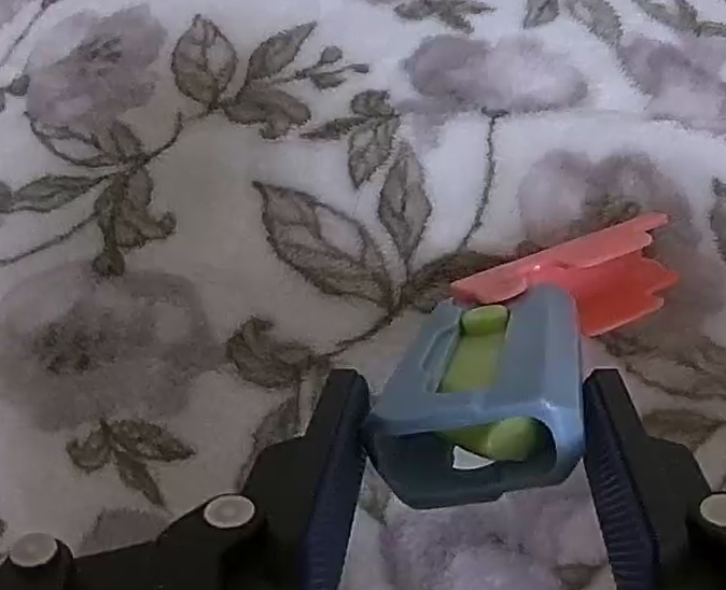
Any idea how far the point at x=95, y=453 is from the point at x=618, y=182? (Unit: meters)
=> ~0.181 meters
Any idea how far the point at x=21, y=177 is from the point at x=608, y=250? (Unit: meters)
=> ~0.198 meters
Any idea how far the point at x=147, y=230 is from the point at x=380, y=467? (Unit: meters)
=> ~0.124 meters
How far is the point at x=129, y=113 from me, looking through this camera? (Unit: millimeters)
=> The camera is 223 millimeters from the point at x=129, y=113.
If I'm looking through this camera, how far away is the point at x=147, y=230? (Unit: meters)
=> 0.201 meters, roughly.
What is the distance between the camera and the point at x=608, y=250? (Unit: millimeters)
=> I'd estimate 178 millimeters.
